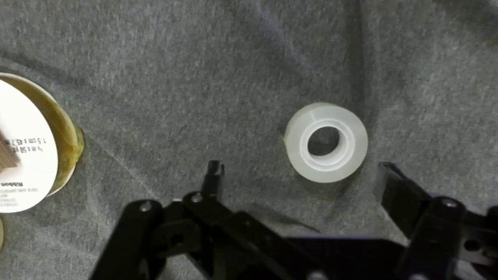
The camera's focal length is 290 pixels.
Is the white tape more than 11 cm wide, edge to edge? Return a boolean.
False
